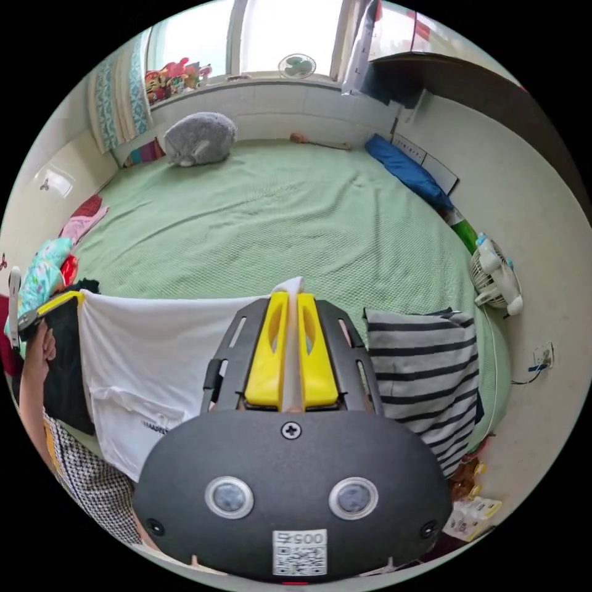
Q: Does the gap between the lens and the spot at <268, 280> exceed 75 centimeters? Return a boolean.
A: false
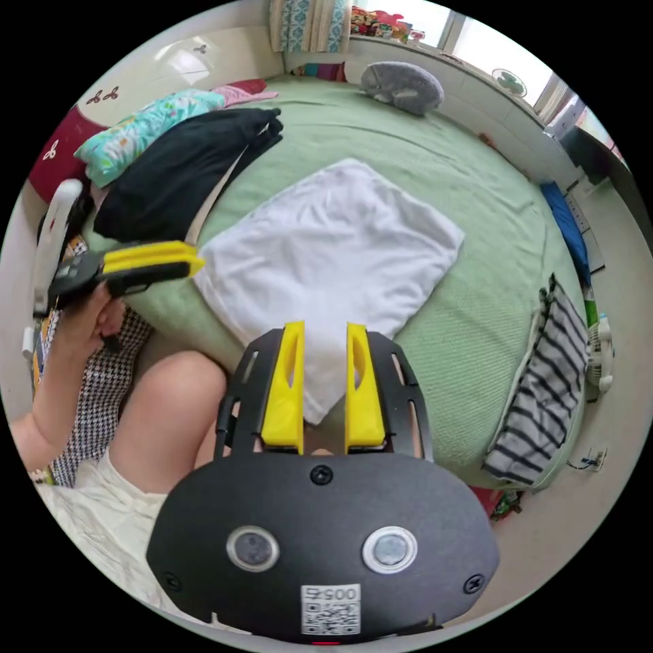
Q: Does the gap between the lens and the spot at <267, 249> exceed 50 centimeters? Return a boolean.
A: false
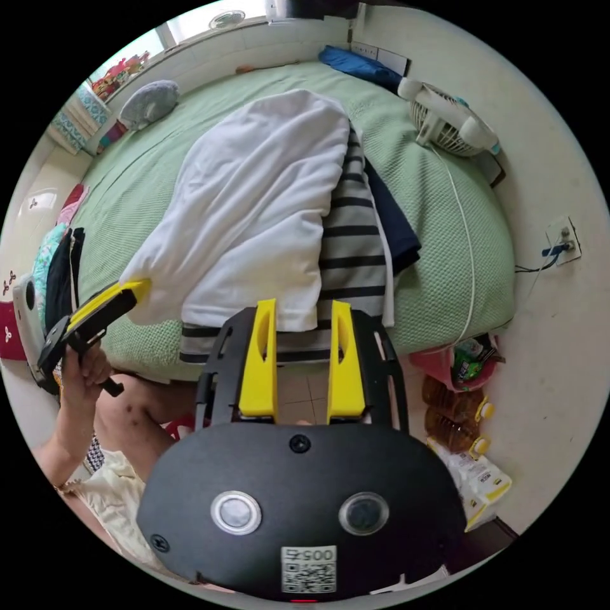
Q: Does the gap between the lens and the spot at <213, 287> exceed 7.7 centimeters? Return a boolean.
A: true
